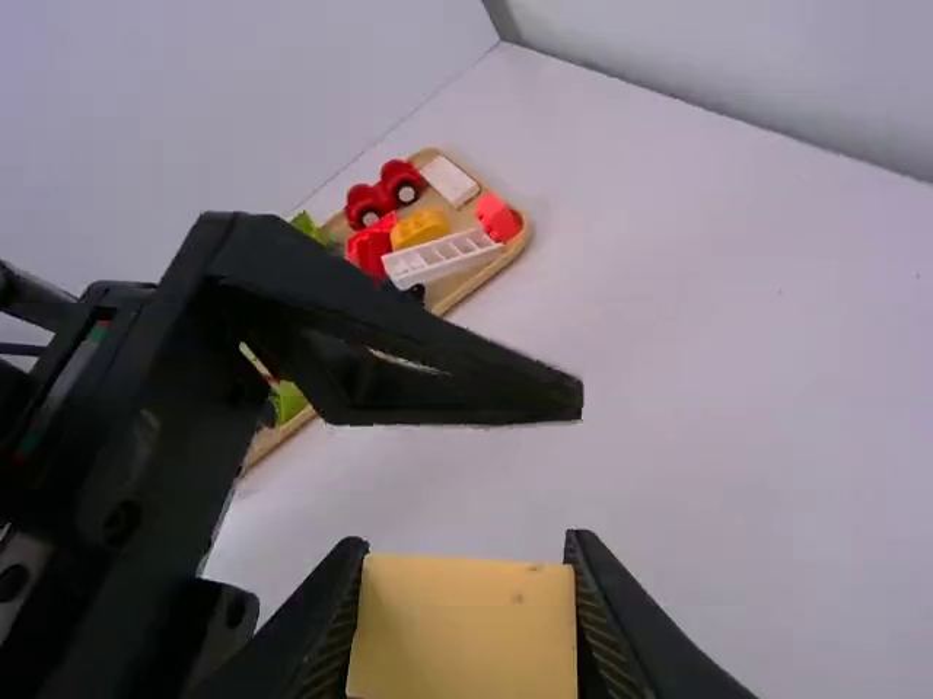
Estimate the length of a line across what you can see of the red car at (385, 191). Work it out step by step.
Actual span ≈ 9.2 cm
Endpoints: (347, 217), (417, 170)
Span in the image = √((417 - 347)² + (217 - 170)²) = 84 px
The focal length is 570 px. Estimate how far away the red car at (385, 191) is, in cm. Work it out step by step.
Depth = focal length × actual span / span in the image = 570 × 9.2 / 84 = 62.4 cm
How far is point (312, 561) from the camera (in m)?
0.407
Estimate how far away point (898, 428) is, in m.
0.276
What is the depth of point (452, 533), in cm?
36.4
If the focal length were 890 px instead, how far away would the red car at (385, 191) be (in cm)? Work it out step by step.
Depth = focal length × actual span / span in the image = 890 × 9.2 / 84 = 97.5 cm
